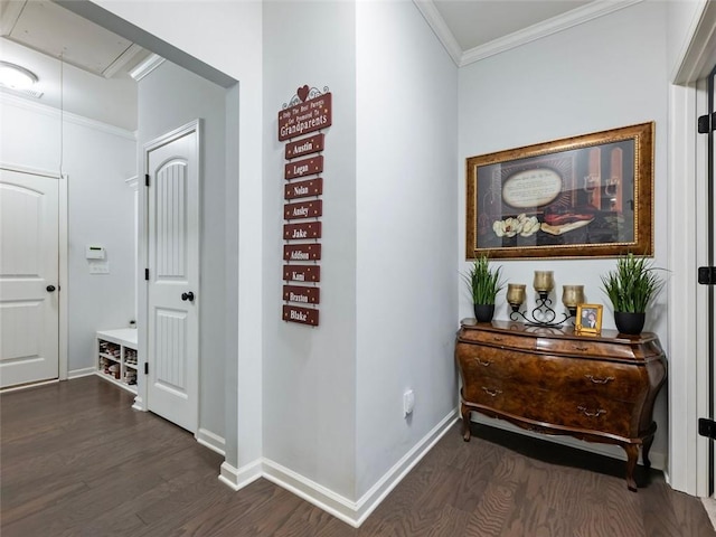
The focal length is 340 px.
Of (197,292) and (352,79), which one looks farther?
(197,292)

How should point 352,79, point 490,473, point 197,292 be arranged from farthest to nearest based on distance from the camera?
point 197,292 > point 490,473 > point 352,79

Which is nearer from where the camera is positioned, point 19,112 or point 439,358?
point 439,358

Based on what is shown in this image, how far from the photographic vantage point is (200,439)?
7.37 feet

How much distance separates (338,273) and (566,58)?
6.91 ft

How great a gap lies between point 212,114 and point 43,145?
2633 mm

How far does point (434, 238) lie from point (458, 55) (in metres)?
1.44

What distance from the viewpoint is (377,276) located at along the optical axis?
1.68 metres

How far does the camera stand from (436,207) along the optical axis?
230 cm

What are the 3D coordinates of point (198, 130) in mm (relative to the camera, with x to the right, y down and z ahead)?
(-1053, -913, 2254)

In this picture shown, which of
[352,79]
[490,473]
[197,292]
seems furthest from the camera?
[197,292]

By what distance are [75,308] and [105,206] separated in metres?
1.17

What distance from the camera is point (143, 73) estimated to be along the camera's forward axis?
8.93ft

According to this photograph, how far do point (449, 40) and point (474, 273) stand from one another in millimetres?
1633

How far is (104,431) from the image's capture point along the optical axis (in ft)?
7.82

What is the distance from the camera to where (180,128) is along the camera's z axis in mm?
2406

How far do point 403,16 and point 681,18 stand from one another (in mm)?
1307

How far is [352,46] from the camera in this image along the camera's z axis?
155 cm

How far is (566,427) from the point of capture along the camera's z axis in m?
1.86

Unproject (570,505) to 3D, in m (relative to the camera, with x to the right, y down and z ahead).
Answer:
(1.01, 1.13, 1.63)

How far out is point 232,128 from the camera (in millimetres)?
1826

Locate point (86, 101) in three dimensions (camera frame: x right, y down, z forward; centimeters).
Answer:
(-272, -167, 342)

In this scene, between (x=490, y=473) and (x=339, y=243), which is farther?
(x=490, y=473)
